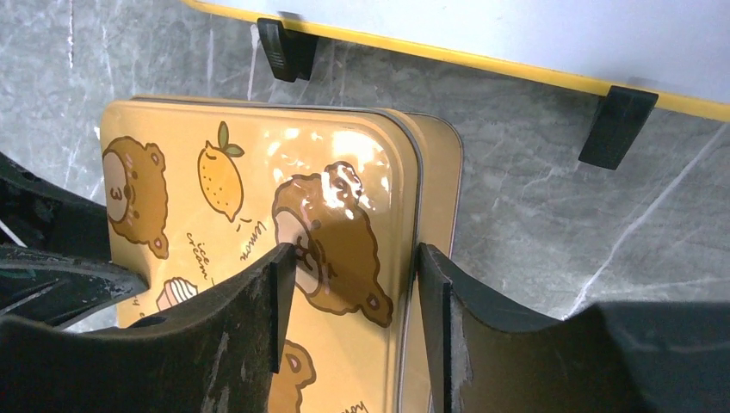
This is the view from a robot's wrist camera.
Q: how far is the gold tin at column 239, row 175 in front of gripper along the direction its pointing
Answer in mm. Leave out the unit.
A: 27
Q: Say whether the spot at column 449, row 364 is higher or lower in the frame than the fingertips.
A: lower
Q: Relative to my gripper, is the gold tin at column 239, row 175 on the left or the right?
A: left
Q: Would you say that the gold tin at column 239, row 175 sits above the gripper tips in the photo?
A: yes
